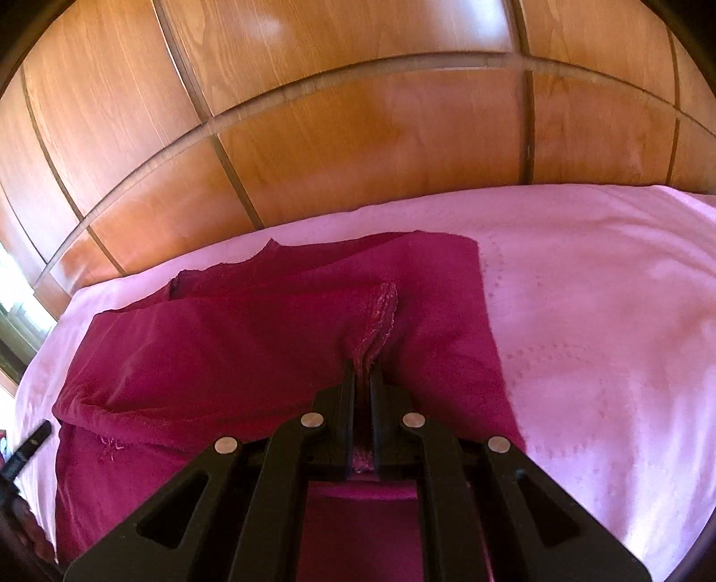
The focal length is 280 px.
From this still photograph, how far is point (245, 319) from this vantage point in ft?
0.53

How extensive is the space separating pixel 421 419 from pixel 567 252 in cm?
20.1

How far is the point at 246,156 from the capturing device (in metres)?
0.30

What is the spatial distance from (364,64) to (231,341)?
0.30 m

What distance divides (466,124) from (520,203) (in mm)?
118

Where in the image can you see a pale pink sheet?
[604,313]

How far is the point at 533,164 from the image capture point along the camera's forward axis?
0.935 ft

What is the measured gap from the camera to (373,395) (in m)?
0.09

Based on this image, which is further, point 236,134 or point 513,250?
point 236,134

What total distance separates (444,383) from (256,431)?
0.276ft

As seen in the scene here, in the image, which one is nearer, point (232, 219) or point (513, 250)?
point (513, 250)

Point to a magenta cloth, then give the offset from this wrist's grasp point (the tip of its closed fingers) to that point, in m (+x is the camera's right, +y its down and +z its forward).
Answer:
(233, 358), offset (-0.072, -0.002, 0.016)

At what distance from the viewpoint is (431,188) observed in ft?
1.07

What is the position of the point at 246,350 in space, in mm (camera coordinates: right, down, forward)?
(-63, 29, 148)

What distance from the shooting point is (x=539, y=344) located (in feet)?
0.42

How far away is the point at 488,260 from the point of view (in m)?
0.19

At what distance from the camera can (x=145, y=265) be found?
433 millimetres

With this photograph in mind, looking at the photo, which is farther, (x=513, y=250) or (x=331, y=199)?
(x=331, y=199)

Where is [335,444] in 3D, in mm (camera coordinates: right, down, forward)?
(-6, 41, 70)
